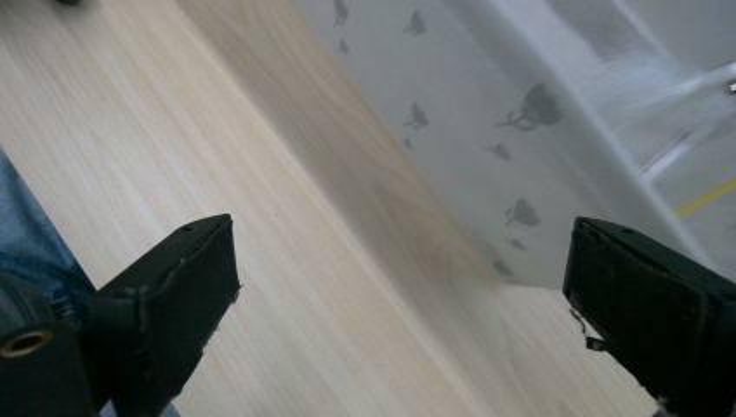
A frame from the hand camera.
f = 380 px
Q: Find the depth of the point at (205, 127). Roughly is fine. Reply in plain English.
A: The camera sees the point at (205, 127) at a depth of 34 centimeters.
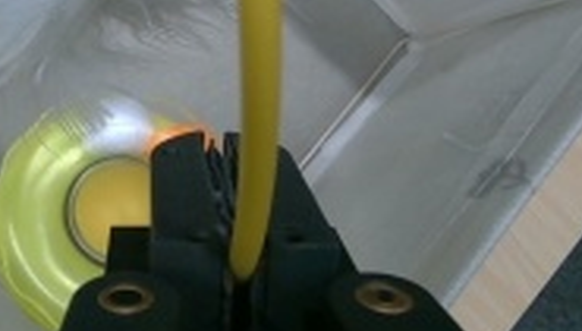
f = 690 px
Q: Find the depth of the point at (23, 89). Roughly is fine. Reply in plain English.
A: The camera sees the point at (23, 89) at a depth of 36 centimeters.
